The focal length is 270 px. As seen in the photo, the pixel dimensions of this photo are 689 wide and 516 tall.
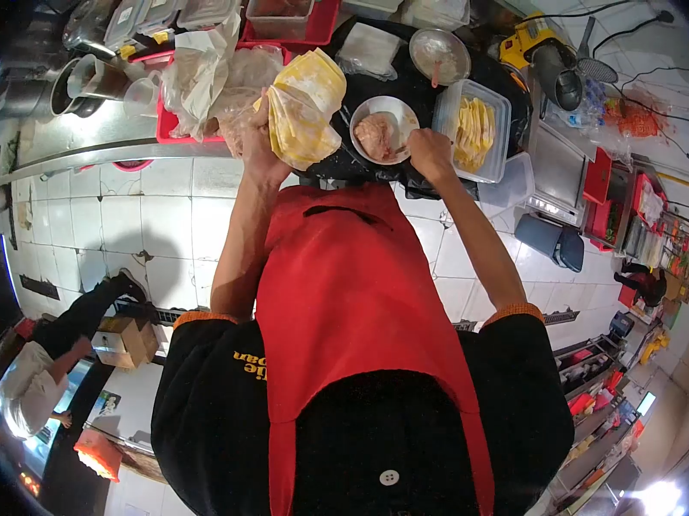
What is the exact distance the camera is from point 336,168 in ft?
2.034

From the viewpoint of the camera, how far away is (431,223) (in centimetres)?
169.5

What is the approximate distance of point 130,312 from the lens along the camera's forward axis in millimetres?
1383

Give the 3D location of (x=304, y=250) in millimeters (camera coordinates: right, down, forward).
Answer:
(-56, -11, 373)

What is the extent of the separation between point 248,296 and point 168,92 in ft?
1.598

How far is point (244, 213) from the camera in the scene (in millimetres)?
361

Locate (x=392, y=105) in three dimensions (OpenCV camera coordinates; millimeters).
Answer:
(116, -382, 576)

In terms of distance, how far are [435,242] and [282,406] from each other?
1698 millimetres

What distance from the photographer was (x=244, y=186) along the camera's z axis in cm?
34.5

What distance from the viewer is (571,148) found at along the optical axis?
72.4 cm

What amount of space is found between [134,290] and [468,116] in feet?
6.894

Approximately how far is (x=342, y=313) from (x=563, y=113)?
40.87 inches

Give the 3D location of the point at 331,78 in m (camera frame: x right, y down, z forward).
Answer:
(-0.019, -0.228, 0.282)

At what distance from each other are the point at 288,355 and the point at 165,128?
566 mm

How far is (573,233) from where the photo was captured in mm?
1312

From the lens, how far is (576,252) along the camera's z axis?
130.5 centimetres

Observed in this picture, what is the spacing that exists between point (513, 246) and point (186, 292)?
2462mm

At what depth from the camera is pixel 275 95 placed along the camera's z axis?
0.279 m
